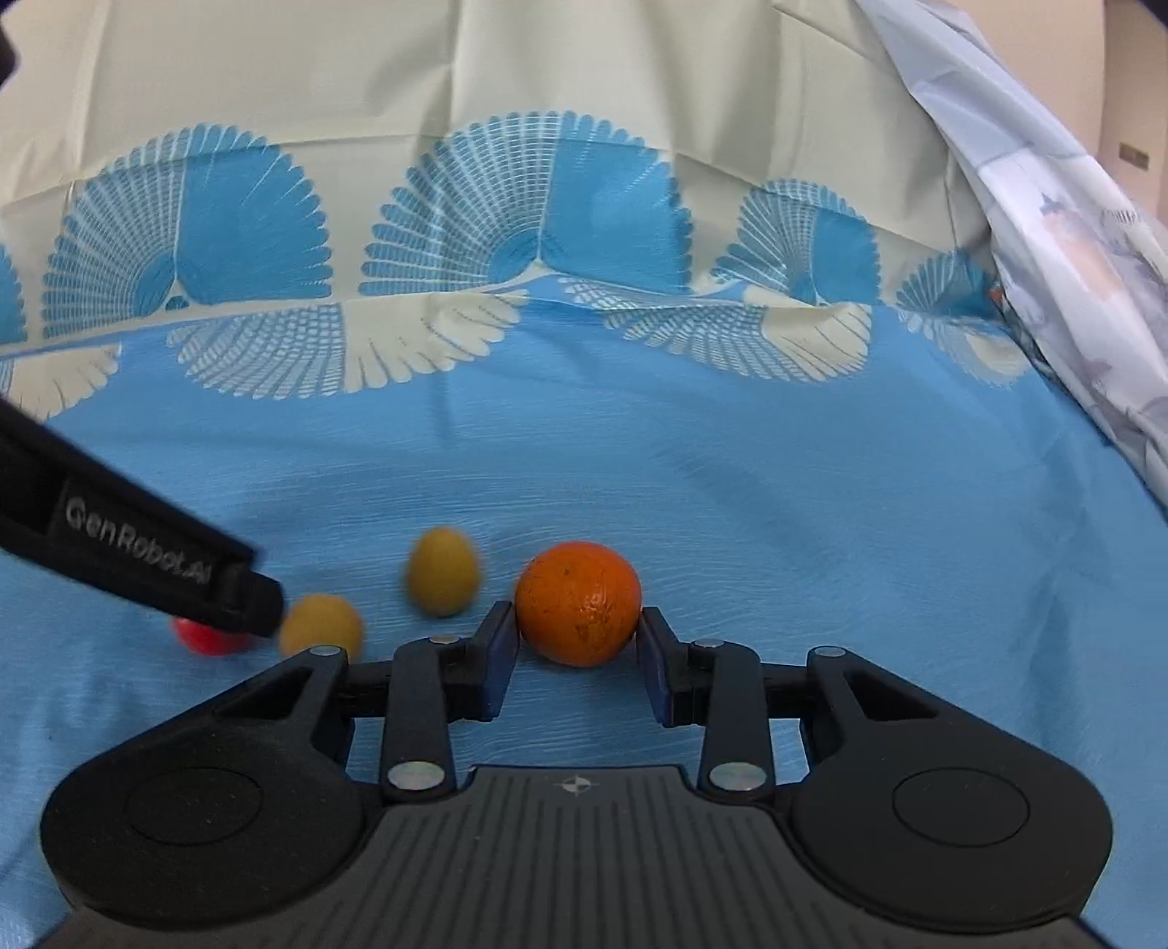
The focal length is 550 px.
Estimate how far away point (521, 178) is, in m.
0.367
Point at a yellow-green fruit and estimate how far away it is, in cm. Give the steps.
Pixel: (444, 561)
Opposite edges: (442, 527), (442, 617)
Apparent span = 617 - 527 = 90 px
Physical span ~ 2.9 cm
Distance from the camera = focal length * physical span / apparent span = 550 * 2.9 / 90 = 17.7 cm
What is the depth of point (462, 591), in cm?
16.3
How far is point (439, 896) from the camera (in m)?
0.039
